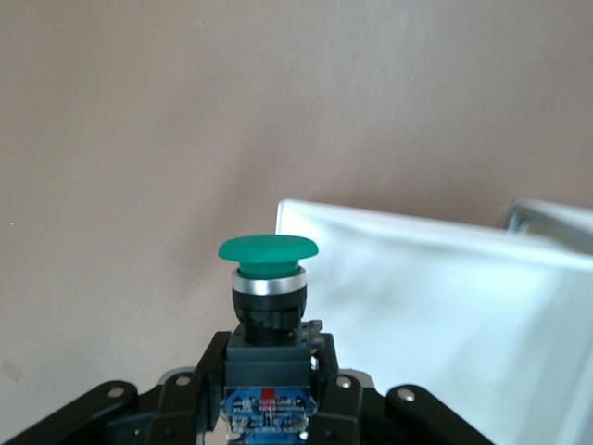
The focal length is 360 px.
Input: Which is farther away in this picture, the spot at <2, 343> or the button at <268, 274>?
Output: the spot at <2, 343>
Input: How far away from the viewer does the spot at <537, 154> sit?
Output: about 0.311 meters
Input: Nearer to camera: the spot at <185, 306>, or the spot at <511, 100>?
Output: the spot at <511, 100>
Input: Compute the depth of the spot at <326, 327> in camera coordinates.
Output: about 0.330 meters
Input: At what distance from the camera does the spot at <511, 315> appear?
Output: about 0.300 meters
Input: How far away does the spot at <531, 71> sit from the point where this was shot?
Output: about 0.296 meters
